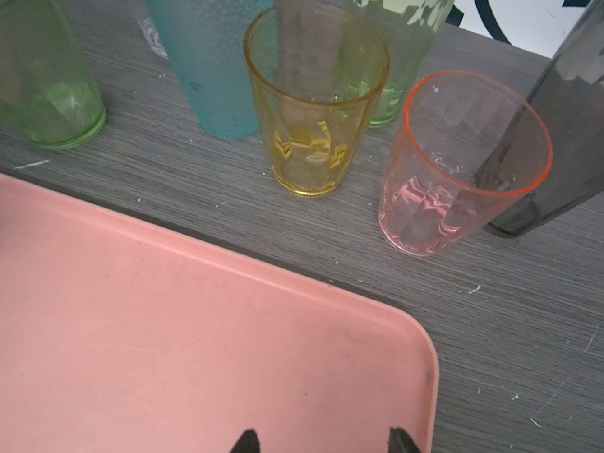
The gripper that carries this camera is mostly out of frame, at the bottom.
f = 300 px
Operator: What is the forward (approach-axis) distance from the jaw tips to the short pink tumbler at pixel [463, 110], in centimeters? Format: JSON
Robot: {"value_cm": 15.4}
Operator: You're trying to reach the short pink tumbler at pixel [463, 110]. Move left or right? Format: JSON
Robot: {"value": "right"}
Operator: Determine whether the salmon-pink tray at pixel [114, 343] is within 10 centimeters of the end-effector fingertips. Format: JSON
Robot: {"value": false}
